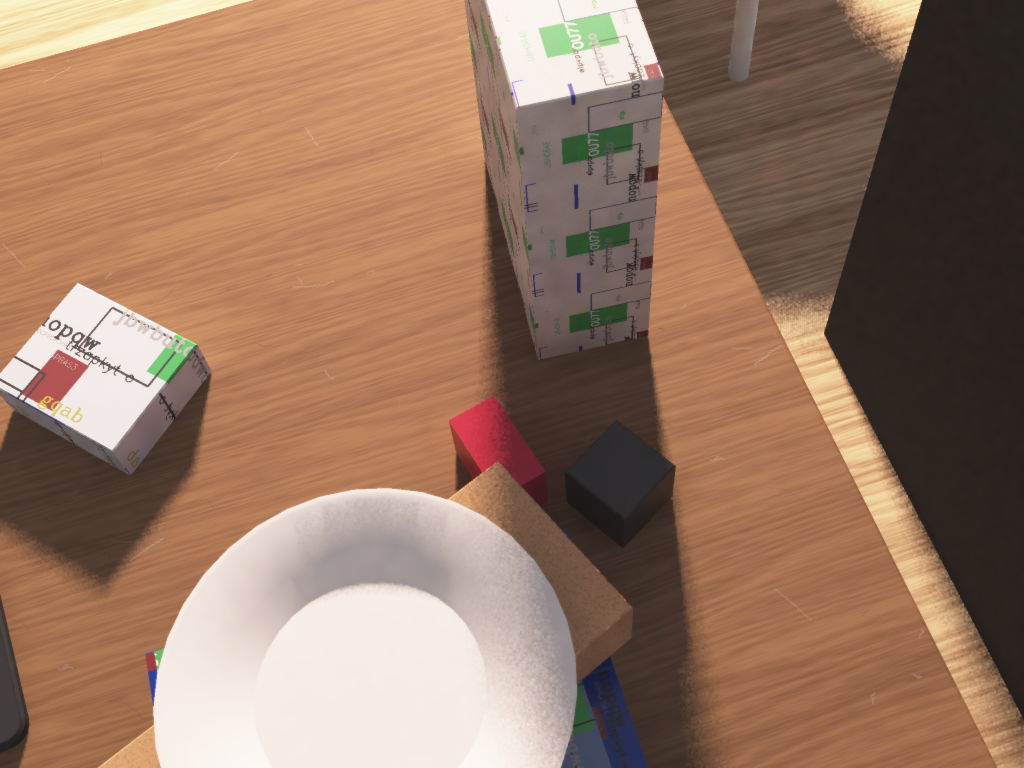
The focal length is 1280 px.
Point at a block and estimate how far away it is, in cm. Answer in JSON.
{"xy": [619, 483], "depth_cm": 62.2}
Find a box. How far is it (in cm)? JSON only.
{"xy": [572, 160], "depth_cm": 55.8}
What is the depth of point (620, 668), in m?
0.618
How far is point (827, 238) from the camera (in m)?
1.628
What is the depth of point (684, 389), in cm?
68.9
